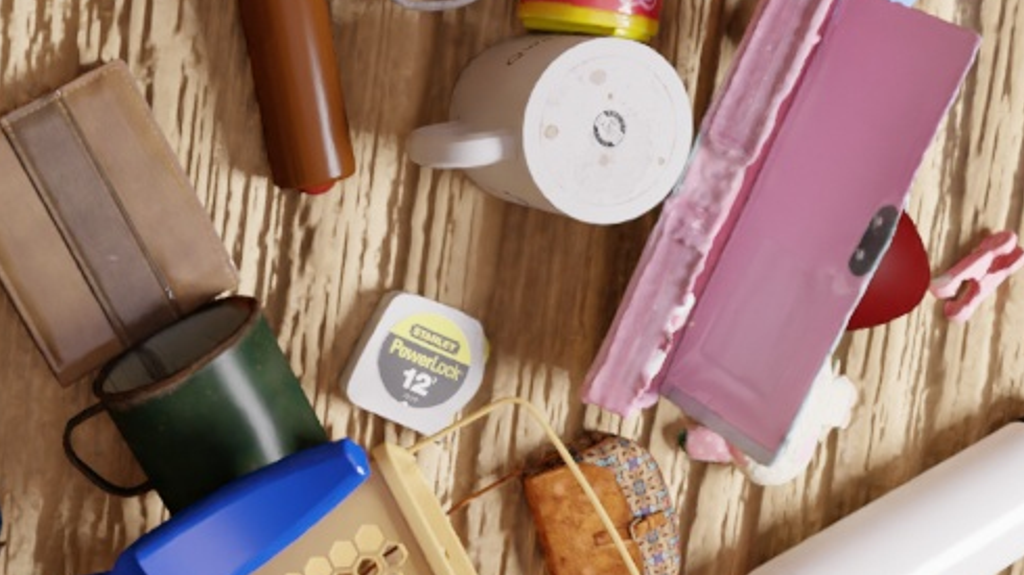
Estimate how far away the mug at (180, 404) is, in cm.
88.0
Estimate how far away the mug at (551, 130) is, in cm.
89.8
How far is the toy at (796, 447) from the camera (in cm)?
100.0
